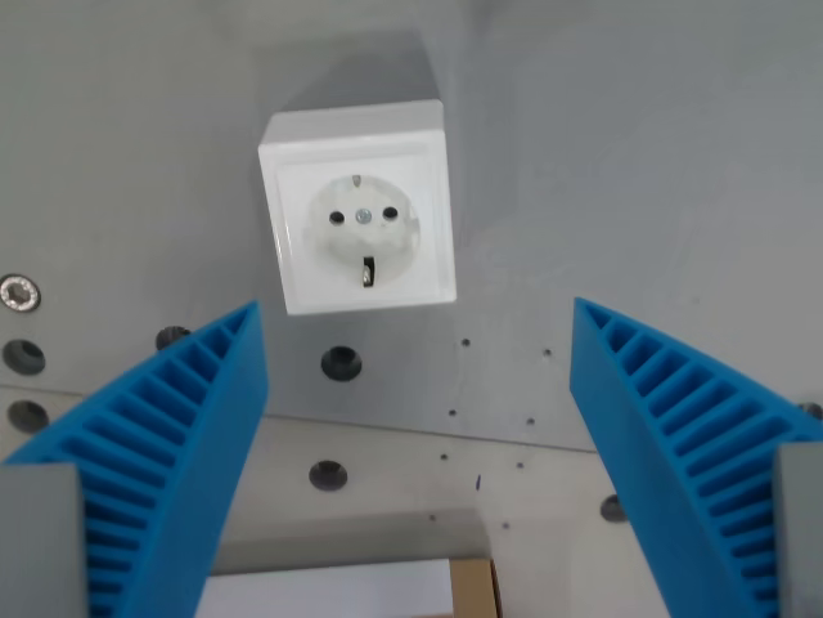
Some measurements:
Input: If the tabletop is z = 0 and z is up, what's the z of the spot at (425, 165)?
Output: It's 4.7 cm up.
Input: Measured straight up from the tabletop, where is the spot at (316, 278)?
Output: It's 4.7 cm up.
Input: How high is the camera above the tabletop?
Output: It's 29.5 cm up.
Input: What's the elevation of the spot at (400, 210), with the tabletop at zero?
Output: Its height is 3.3 cm.
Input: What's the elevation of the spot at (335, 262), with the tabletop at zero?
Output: Its height is 4.0 cm.
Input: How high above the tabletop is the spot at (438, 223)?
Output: It's 4.8 cm up.
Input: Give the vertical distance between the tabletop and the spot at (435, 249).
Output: It's 4.8 cm up.
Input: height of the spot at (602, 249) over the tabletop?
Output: Its height is 0.0 cm.
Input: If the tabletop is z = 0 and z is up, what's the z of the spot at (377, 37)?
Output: Its height is 0.0 cm.
